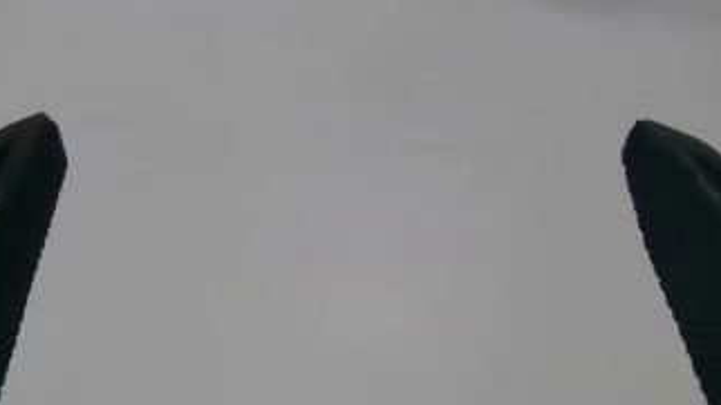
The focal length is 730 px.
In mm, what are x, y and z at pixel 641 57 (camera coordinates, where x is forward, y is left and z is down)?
(431, -160, -84)

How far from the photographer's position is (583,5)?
1.517 feet

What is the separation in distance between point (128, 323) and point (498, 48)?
26.2 cm

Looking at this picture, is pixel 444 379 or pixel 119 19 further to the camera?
pixel 119 19

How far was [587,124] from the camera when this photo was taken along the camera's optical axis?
37.8 centimetres

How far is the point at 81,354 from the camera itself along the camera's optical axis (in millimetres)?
242

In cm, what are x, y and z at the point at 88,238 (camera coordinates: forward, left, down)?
(27.6, 10.6, 1.4)

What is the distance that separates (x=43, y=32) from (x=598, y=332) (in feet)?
0.979

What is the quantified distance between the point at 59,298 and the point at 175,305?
0.042m

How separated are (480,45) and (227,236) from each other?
202mm

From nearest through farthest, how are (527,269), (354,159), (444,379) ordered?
1. (444,379)
2. (527,269)
3. (354,159)

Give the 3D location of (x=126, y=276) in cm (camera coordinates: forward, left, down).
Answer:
(26.6, 8.8, 2.8)

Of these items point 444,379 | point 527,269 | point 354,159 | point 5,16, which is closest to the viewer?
point 444,379

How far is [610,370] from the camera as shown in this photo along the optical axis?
10.85 inches

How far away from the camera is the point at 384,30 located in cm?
41.1

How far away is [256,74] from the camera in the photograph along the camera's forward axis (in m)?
0.363

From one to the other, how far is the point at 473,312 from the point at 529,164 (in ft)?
0.313

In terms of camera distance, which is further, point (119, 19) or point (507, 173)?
point (119, 19)

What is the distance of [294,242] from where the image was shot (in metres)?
0.291

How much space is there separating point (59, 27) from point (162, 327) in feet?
0.648

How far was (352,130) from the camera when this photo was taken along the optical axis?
345 millimetres

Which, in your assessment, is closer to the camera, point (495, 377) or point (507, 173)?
point (495, 377)

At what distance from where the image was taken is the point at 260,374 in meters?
0.249
